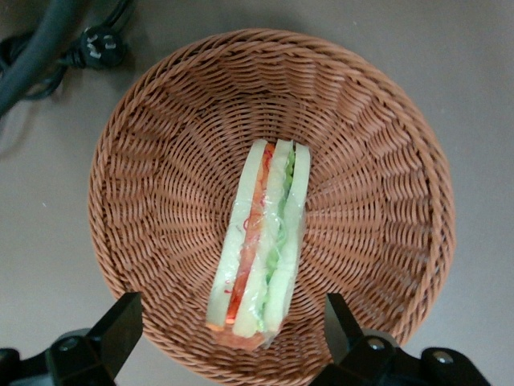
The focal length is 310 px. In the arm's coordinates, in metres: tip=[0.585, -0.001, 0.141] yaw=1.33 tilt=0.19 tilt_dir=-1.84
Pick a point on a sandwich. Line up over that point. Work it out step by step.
Sandwich: pixel (261, 241)
Going straight down, the gripper lands at: (247, 275)
Offset right in the image ≈ 0.005 m
Offset up in the image ≈ 0.017 m
Image right, in the arm's axes = (cos(yaw), sin(yaw)) = (cos(1.33), sin(1.33)) = (0.238, 0.971)
Image up, in the arm's axes = (-sin(yaw), cos(yaw)) = (-0.971, 0.238)
Move = offset right × image right + offset up × image up = 0.005 × (0.238, 0.971) + 0.017 × (-0.971, 0.238) = (-0.015, 0.009) m
New position = tip + move = (0.585, -0.001) + (-0.015, 0.009) = (0.570, 0.008) m
Length of the move = √((-0.015)² + 0.009²) = 0.017 m
Already lined up (within 0.02 m)? 0.017 < 0.02, so yes
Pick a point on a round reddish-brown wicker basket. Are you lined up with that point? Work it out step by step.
Round reddish-brown wicker basket: pixel (161, 161)
Going straight down, the gripper lands at: (247, 275)
Offset right in the image ≈ -0.109 m
Offset up in the image ≈ 0.065 m
Image right, in the arm's axes = (cos(yaw), sin(yaw)) = (cos(1.33), sin(1.33)) = (0.238, 0.971)
Image up, in the arm's axes = (-sin(yaw), cos(yaw)) = (-0.971, 0.238)
Move = offset right × image right + offset up × image up = -0.109 × (0.238, 0.971) + 0.065 × (-0.971, 0.238) = (-0.089, -0.090) m
New position = tip + move = (0.585, -0.001) + (-0.089, -0.090) = (0.496, -0.091) m
Length of the move = √((-0.089)² + (-0.090)²) = 0.127 m
Lined up (within 0.02 m)? 0.127 ≥ 0.02, so no
